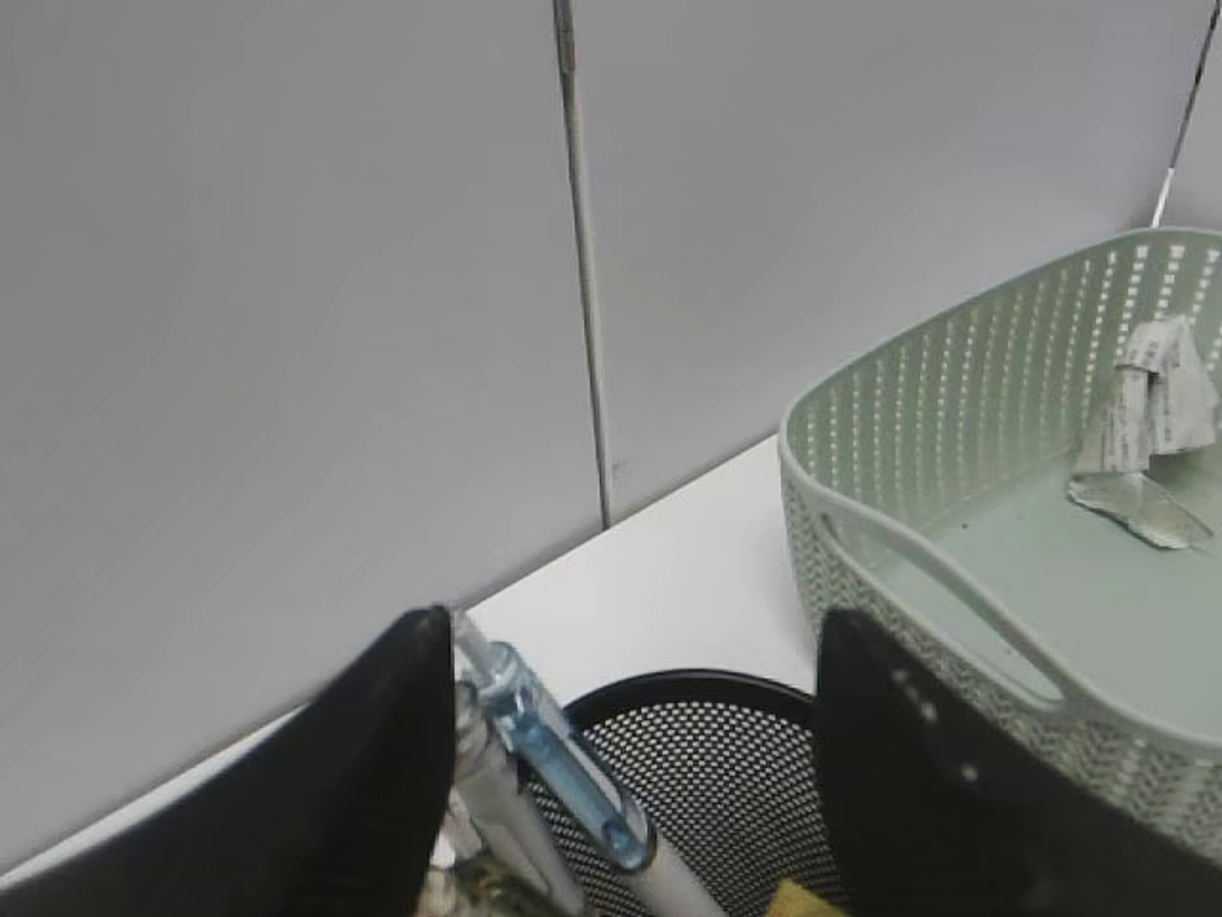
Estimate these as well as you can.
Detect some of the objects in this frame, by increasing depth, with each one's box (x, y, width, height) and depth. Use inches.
1. clear plastic pen: [454, 682, 130, 235]; 6.4 in
2. black mesh pen holder: [533, 671, 311, 246]; 7.3 in
3. crumpled plastic wrapper: [1067, 315, 153, 233]; 13.0 in
4. green plastic basket: [779, 229, 443, 633]; 13.2 in

